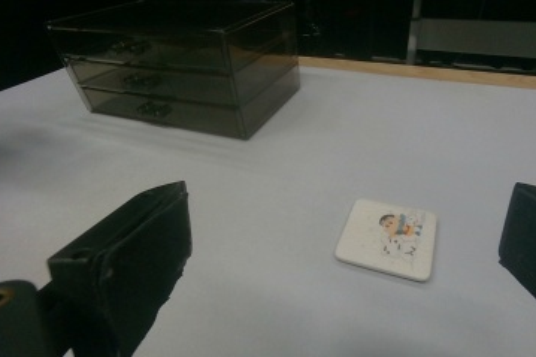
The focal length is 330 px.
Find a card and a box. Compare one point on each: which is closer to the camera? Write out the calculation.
Card: pixel (387, 238), depth ≈ 21.3 cm
Box: pixel (185, 64), depth ≈ 30.2 cm
Comparison: 21.3 < 30.2
Closer to the camera: card
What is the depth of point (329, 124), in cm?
34.5
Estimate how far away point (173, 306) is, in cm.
18.9
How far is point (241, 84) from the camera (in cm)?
30.5
